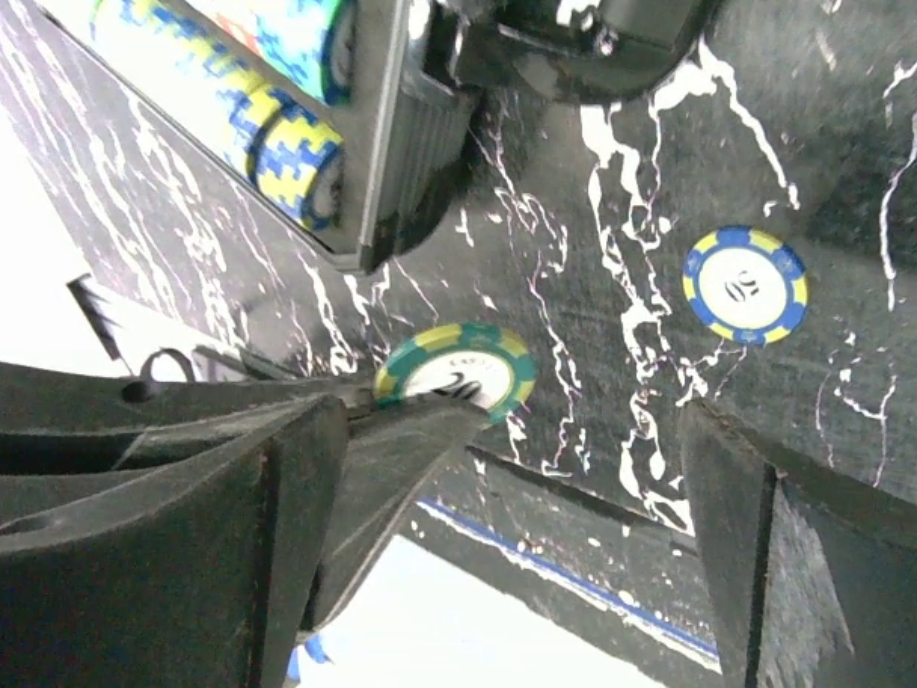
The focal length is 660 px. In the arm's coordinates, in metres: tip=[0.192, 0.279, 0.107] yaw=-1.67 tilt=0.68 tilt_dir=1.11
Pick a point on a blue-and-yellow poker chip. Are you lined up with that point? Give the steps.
Blue-and-yellow poker chip: at (744, 272)
Spot straight below the gripper: (689, 248)
Offset right in the picture ≈ 0.018 m
Offset up in the picture ≈ -0.001 m
Picture right, in the arm's axes = (cos(yaw), sin(yaw)) = (cos(-1.67), sin(-1.67)) = (-0.099, -0.995)
Picture up, in the arm's axes = (-sin(yaw), cos(yaw)) = (0.995, -0.099)
Move = offset right * picture right + offset up * picture up = 0.018 * (-0.099, -0.995) + (-0.001) * (0.995, -0.099) = (-0.003, -0.018) m
Target = tip + move = (0.192, 0.279) + (-0.003, -0.018) = (0.189, 0.261) m
Length of the move = sqrt((-0.003)^2 + (-0.018)^2) = 0.018 m
Lined up (within 0.02 m)? 0.018 < 0.02, so yes
